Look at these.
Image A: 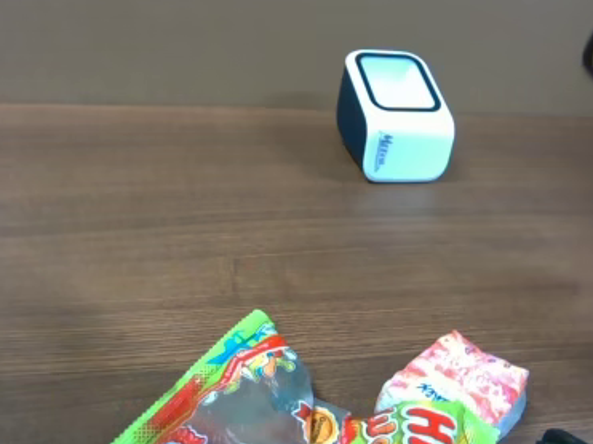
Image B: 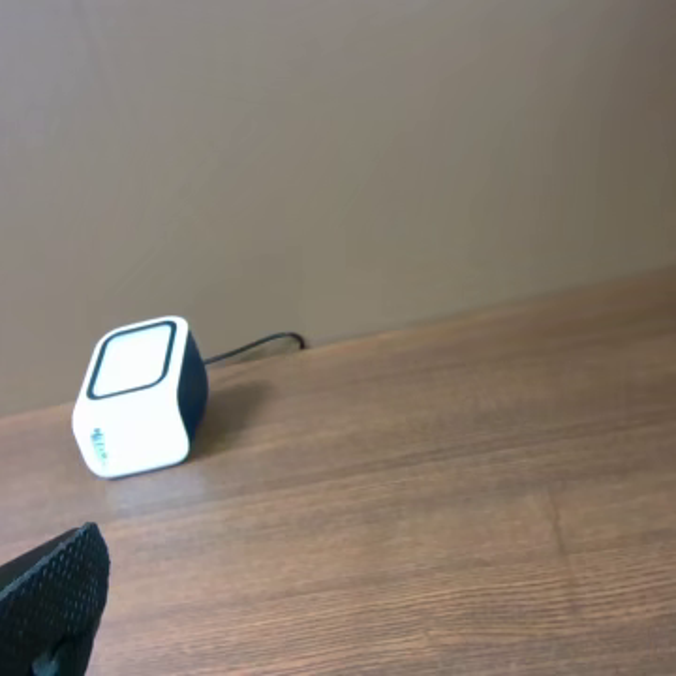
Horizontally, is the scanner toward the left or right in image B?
left
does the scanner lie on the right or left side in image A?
right
